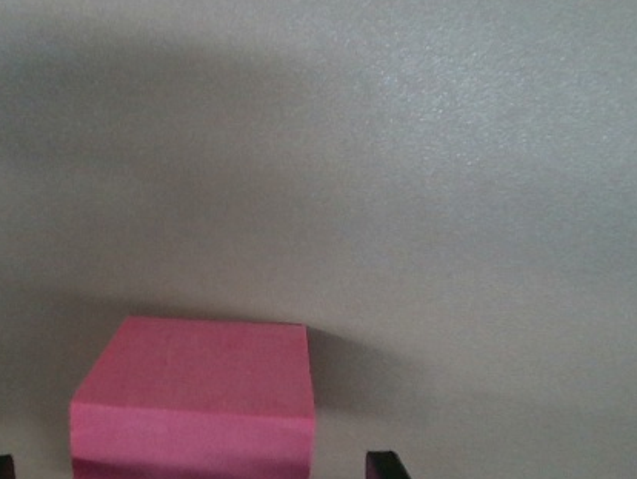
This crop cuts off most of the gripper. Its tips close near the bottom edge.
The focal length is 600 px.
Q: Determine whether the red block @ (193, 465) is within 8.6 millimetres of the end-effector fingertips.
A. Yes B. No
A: B
